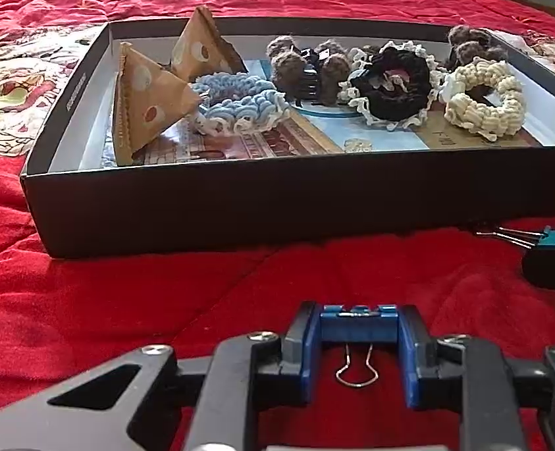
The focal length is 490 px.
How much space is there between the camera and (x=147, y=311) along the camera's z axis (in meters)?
0.175

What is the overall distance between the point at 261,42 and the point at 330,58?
0.086 m

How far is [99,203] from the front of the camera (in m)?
0.179

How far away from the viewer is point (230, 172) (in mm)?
181

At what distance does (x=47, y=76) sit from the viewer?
34.1cm

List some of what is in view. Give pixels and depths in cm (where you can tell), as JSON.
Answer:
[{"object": "blue metal binder clip", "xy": [357, 310]}, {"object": "red quilted cloth", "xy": [35, 280], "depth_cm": 18.2}]

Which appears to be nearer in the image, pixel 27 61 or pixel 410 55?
pixel 410 55

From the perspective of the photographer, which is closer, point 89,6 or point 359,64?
point 359,64

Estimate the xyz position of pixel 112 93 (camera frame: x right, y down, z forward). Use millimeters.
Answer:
(-113, -86, 308)

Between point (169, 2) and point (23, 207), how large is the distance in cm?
39.5

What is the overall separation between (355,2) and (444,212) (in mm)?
473

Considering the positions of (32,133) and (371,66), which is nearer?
(32,133)

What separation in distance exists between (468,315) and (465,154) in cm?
6.8

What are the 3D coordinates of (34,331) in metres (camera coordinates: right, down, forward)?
(-0.091, 0.039, 0.163)

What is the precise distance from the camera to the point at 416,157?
19.0 cm

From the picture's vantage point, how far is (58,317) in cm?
16.9

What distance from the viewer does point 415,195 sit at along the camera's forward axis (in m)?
0.203

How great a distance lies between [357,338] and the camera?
0.131 metres
